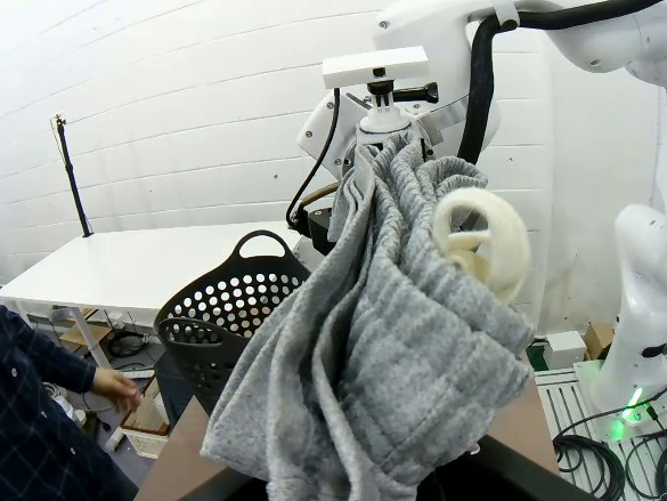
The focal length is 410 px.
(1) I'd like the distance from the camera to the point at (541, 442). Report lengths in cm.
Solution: About 49.6 centimeters
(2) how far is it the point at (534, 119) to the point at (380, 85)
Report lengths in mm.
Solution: About 1475 millimeters
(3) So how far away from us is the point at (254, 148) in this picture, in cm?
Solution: About 175.1 centimeters
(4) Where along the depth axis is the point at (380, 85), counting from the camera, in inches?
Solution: About 11.4 inches
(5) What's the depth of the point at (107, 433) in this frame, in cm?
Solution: About 164.8 centimeters
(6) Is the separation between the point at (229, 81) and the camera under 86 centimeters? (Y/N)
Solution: N
